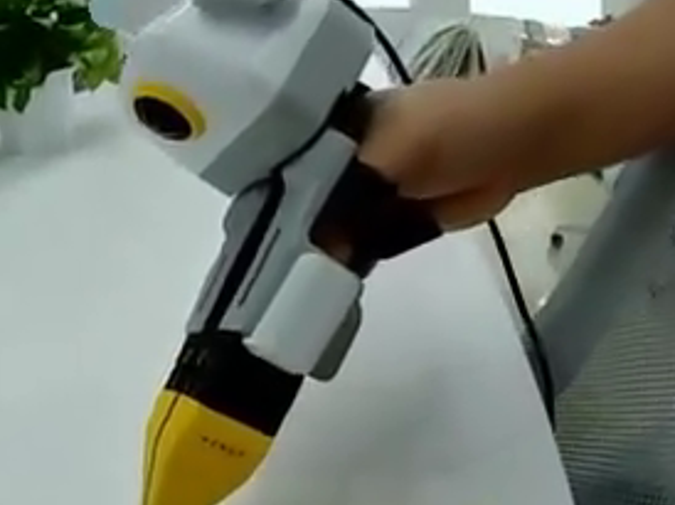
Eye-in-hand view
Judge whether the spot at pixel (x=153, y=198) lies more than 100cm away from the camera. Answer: No
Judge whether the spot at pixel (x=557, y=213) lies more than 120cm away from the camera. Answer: Yes
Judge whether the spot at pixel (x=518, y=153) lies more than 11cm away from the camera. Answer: Yes
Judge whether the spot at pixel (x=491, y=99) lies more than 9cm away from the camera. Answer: Yes
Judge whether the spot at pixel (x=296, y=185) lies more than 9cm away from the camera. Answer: Yes
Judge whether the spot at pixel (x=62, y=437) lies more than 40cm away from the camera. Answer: No
